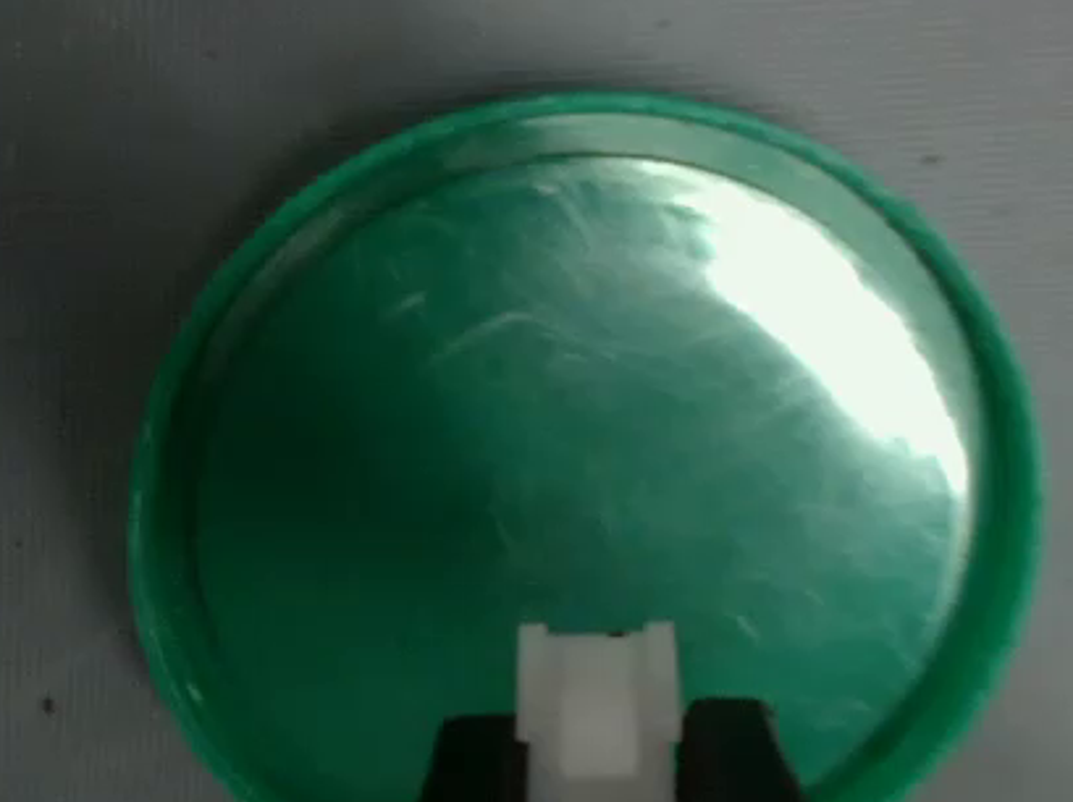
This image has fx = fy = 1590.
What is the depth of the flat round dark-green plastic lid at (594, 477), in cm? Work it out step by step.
Physical span ≈ 8.8 cm
Endpoints: (130, 529), (1032, 429)
Apparent span = √((1032 - 130)² + (529 - 429)²) = 908 px
Distance = focal length × physical span / apparent span = 1590 × 8.8 / 908 = 15.4 cm
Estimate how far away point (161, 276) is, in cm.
14.9
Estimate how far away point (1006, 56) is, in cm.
14.6
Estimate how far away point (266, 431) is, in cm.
15.2
